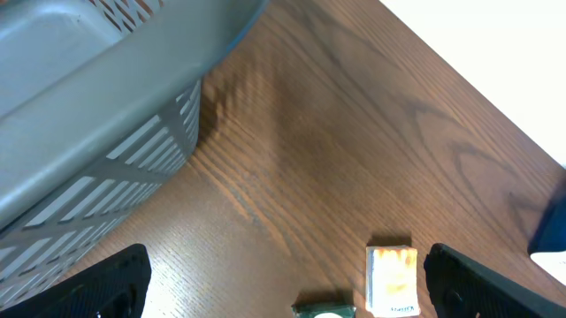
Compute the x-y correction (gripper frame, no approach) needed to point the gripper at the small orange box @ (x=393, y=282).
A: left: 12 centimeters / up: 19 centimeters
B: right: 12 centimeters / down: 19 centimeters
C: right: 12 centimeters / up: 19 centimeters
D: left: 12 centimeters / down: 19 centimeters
B: right: 12 centimeters / down: 19 centimeters

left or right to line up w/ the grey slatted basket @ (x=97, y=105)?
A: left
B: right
A: left

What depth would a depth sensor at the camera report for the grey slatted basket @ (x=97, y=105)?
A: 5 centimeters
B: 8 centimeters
B: 8 centimeters

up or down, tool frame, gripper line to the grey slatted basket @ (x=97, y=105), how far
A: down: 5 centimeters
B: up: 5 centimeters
B: up: 5 centimeters

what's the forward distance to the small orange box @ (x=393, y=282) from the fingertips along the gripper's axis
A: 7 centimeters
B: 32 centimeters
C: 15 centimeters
C: 15 centimeters

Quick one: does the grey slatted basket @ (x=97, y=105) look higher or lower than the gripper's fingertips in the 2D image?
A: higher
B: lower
A: higher

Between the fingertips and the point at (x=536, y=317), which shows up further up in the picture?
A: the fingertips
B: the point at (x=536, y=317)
A: the fingertips

